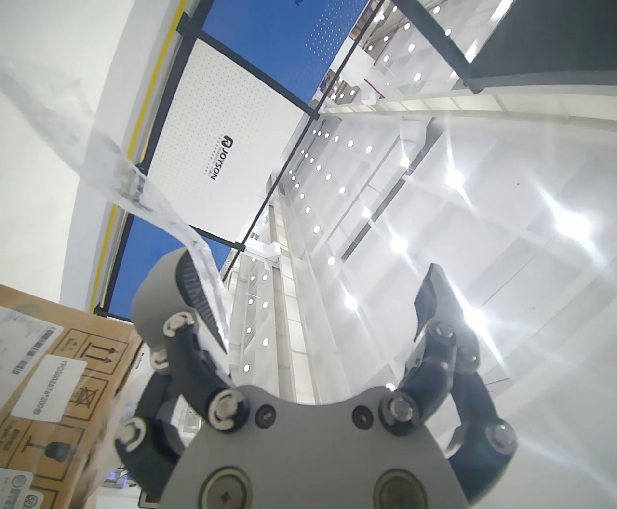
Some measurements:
- Can you tell me which is farther away, the spot at (431, 25) or the spot at (219, 190)?
- The spot at (219, 190).
- Where along the depth axis is the spot at (125, 271), counting from the camera? Give it in m. No need to be exact.
- 2.4 m.
- What distance separates the spot at (150, 20) from the camera? Give it in m. No need to be exact.
- 1.2 m.
- How much distance separates the camera from the spot at (107, 282)? Give it in m. No need to be exact.
- 2.5 m.
- Report the depth value at the spot at (176, 169). Give it in m. No need to be exact.
- 2.0 m.
